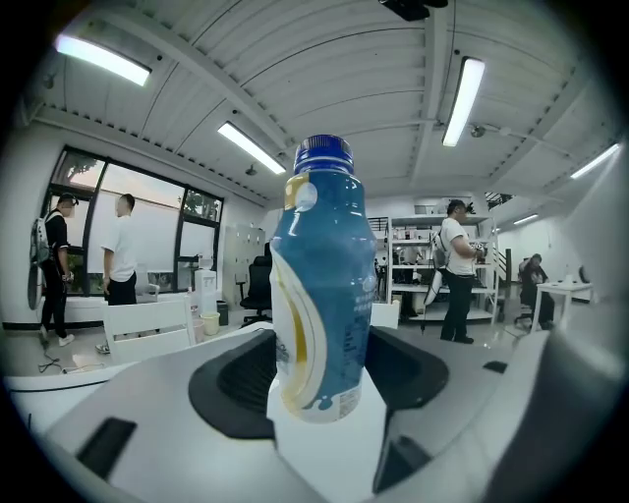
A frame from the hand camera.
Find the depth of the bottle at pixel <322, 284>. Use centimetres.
6 cm
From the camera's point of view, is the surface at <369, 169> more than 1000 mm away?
yes
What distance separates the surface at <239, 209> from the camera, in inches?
137 in
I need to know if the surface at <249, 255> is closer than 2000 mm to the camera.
no
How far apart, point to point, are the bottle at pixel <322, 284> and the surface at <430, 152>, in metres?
3.16 m
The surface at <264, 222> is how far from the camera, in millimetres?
4316 mm
